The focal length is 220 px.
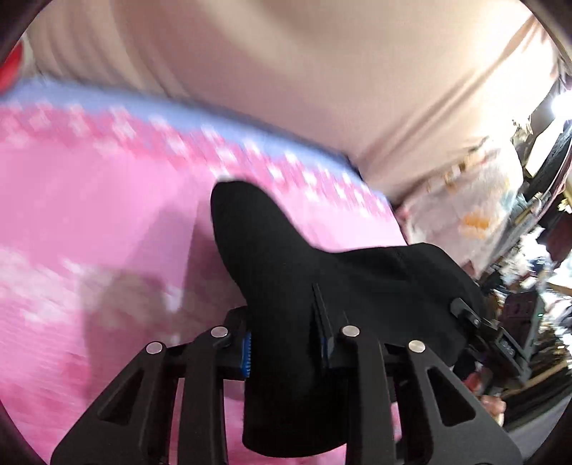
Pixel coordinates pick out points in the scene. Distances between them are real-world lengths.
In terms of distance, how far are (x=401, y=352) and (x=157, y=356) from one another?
0.298 ft

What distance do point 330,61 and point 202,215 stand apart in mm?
363

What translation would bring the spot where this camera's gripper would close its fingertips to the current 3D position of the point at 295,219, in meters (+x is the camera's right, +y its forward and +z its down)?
(0.020, 0.266, -0.062)

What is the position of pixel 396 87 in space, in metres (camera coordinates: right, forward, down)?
(0.261, 0.385, -0.344)

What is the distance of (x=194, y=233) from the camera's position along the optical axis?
25.8 cm

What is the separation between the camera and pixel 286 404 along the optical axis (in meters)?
0.068

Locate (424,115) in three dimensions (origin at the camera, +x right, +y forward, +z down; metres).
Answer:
(0.401, 0.473, -0.340)

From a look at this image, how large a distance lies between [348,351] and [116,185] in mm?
306

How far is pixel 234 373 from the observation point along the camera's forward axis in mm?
64

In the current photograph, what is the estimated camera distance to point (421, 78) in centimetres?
33.8

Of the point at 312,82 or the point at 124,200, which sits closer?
the point at 124,200

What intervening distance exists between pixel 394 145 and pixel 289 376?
0.689 m

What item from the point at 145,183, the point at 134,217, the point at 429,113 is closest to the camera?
the point at 134,217

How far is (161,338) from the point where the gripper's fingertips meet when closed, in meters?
0.133

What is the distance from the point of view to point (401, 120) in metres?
0.494

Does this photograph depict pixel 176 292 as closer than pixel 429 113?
Yes

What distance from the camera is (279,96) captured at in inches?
15.36

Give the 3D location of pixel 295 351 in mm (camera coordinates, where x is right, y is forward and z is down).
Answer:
(4, 84, 50)

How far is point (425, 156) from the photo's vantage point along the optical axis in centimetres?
60.5

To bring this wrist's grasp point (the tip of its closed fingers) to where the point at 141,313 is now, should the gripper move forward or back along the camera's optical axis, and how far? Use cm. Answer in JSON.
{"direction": "forward", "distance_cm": 3.6}

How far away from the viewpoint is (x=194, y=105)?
1.327 ft

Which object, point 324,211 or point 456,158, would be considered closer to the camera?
point 324,211

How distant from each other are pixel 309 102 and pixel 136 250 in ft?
1.396

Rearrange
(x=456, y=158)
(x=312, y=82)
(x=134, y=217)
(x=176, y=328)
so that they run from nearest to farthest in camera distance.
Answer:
(x=176, y=328)
(x=134, y=217)
(x=312, y=82)
(x=456, y=158)

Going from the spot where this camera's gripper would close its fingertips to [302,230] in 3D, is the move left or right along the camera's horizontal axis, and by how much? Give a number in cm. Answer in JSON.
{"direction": "right", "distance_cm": 3.2}

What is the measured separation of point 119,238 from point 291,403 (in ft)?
0.757

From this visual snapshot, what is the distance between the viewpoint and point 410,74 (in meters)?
0.334
